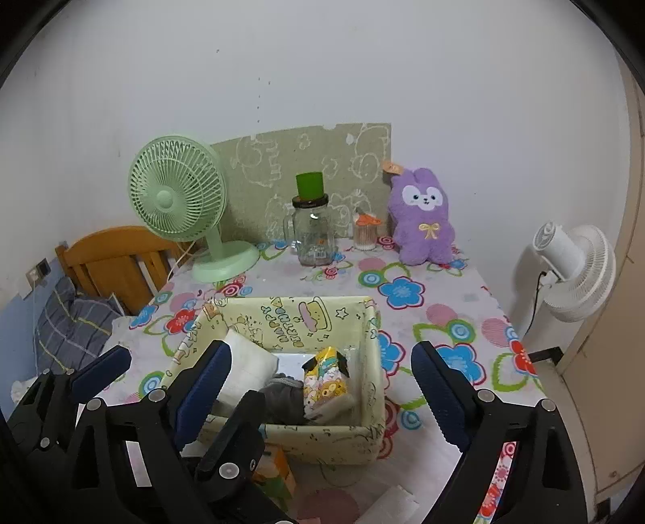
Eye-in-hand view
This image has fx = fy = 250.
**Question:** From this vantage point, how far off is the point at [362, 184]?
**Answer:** Approx. 55.9cm.

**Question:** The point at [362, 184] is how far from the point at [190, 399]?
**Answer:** Approx. 57.3cm.

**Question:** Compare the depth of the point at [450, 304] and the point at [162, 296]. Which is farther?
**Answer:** The point at [162, 296].

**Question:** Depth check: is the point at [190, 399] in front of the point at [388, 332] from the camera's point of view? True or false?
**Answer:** True.

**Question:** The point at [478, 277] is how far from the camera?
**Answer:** Approx. 42.7cm.

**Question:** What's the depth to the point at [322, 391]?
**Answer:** Approx. 22.0cm.

